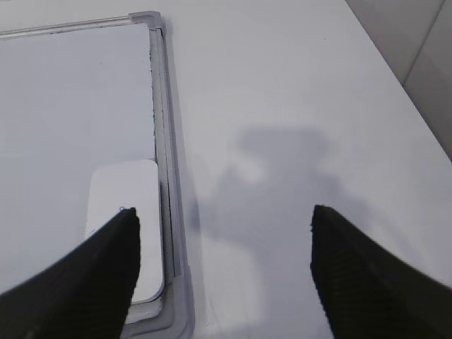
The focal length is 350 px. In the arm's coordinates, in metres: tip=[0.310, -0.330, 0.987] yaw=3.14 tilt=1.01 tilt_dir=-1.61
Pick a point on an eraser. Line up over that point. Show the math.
Eraser: at (145, 194)
Going straight down, the gripper lands at: (210, 319)
Error right in the image: about -0.058 m
Error up in the image: about 0.097 m
Image right, in the arm's axes = (cos(yaw), sin(yaw)) = (cos(3.14), sin(3.14)) = (-1.000, 0.002)
Image up, in the arm's axes = (-sin(yaw), cos(yaw)) = (-0.002, -1.000)
Move = error right * image right + error up * image up = -0.058 * (-1.000, 0.002) + 0.097 * (-0.002, -1.000) = (0.058, -0.097) m
Target = tip + move = (0.310, -0.330) + (0.058, -0.097) = (0.368, -0.427) m
Distance to move = sqrt(0.058^2 + (-0.097)^2) = 0.113 m
Lined up before moving (within 0.02 m)? 0.113 >= 0.02, so no
